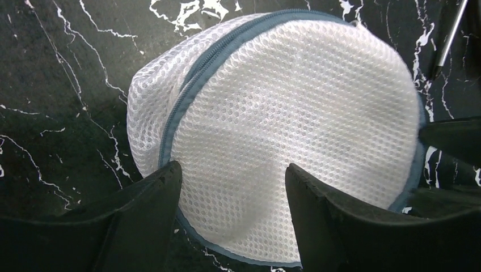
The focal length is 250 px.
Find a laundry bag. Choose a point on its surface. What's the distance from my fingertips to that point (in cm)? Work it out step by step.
Where the fingertips would meet: pixel (232, 167), depth ~ 14.9 cm
Laundry bag: pixel (283, 89), depth ~ 13.7 cm
Forward = object depth - fingertip depth = 13.7 - 14.9 = -1.2 cm
Right of the fingertips ~ 2.9 cm
Down from the fingertips ~ -4.5 cm
Total distance = sqrt(forward**2 + right**2 + down**2) = sqrt((-1.2)**2 + 2.9**2 + (-4.5)**2) = 5.5 cm
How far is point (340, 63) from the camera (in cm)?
13.5
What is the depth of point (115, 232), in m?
0.070
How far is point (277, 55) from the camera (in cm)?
12.7
